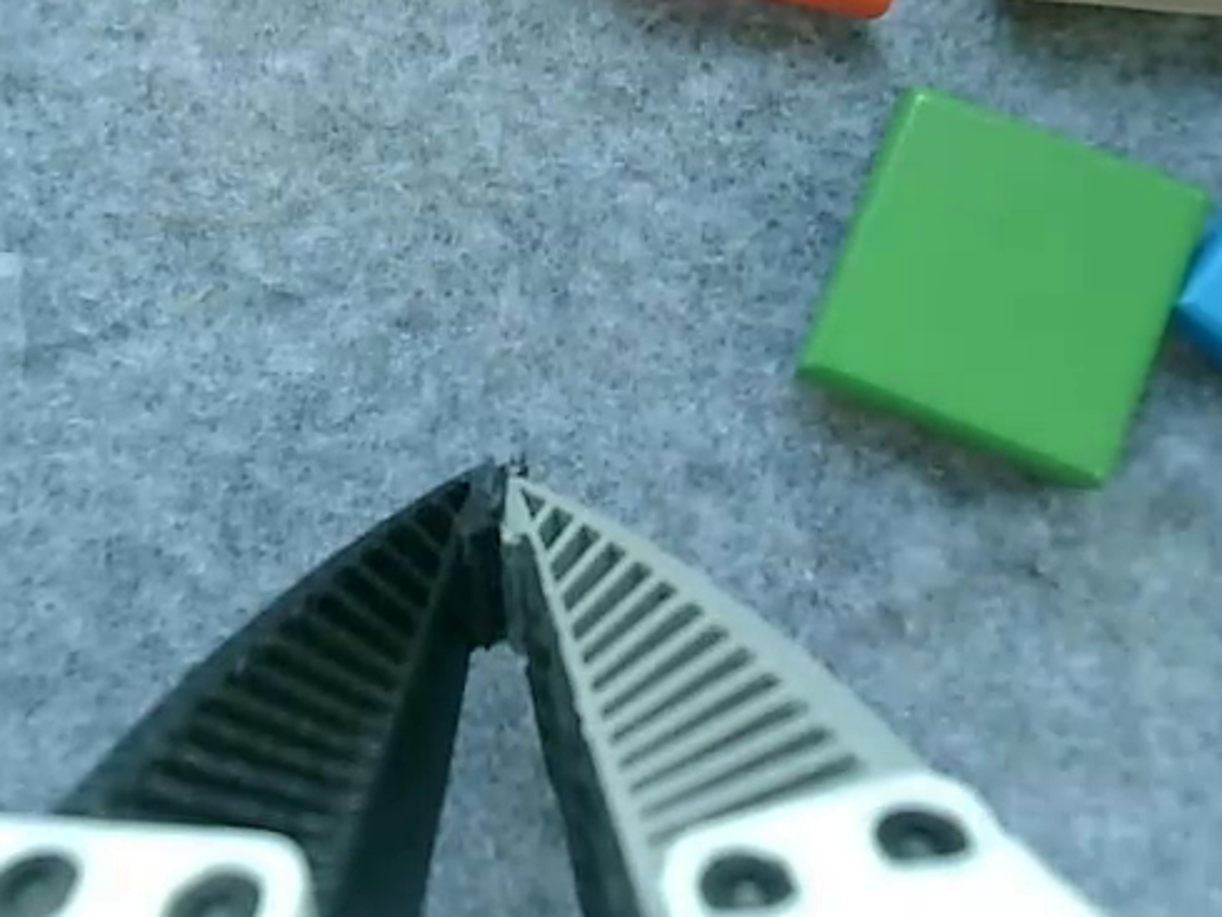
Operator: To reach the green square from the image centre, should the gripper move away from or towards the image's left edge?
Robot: Away from
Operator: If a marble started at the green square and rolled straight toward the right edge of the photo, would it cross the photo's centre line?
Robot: No
